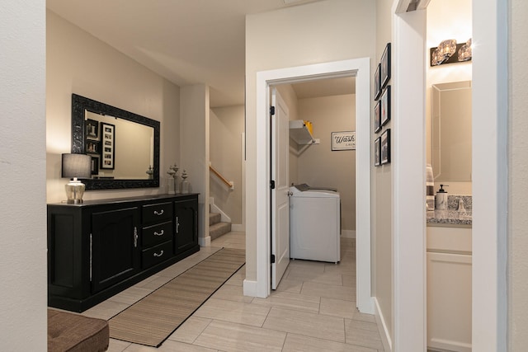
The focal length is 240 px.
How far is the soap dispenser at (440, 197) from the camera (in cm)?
181.2
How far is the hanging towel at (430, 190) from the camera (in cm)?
182.7
